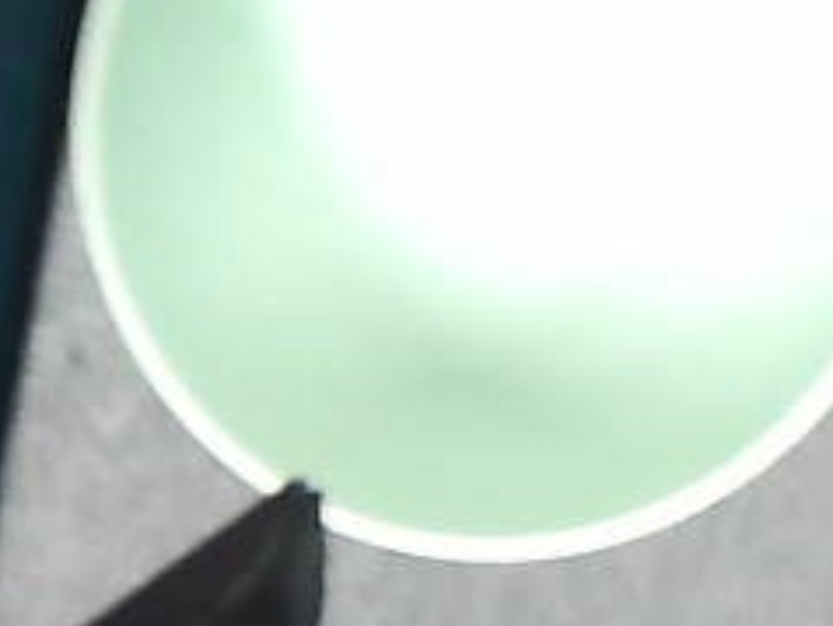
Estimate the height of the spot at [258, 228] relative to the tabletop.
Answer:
Roughly 2.1 centimetres.
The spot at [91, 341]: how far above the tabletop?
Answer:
Roughly 0.0 centimetres.
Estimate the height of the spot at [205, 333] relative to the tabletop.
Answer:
Roughly 4.0 centimetres.
